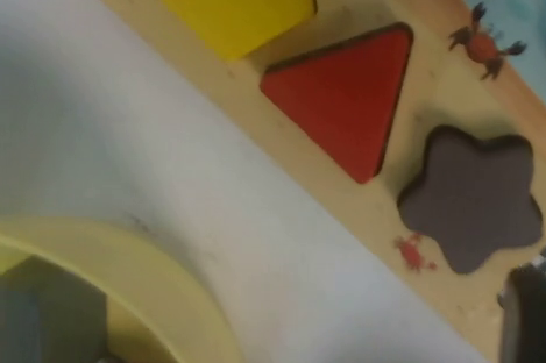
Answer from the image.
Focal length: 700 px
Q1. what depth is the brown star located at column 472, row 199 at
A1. 17.2cm

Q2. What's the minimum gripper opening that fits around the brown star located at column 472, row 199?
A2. 3.5cm

